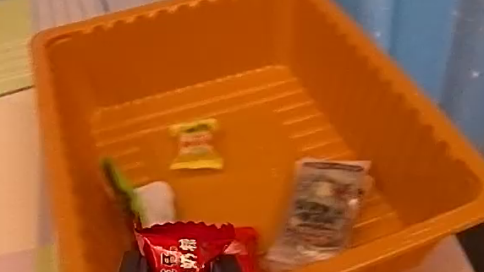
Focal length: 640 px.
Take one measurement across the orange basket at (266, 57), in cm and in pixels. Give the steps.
True size: about 21.8 cm
Opposite edges: (50, 192), (435, 105)
Apparent size = sqrt((435 - 50)^2 + (192 - 105)^2) = 395 px
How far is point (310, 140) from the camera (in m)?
0.430
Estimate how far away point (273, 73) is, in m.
0.496
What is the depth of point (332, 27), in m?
0.425
